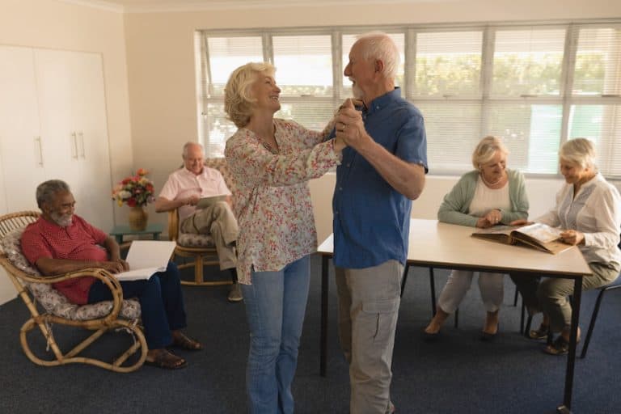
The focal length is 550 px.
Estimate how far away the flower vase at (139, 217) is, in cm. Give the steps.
Opposite edges: (138, 206), (138, 231)
Physical size ≈ 21.9 cm
Apparent size = 231 - 206 = 25 px
Depth = focal length × physical size / apparent size = 550 × 21.9 / 25 = 481.8 cm
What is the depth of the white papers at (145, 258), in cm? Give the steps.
Opposite edges: (114, 277), (175, 242)
Physical size ≈ 41.3 cm
Apparent size = √((175 - 114)² + (277 - 242)²) = 70 px
Depth = focal length × physical size / apparent size = 550 × 41.3 / 70 = 324.5 cm
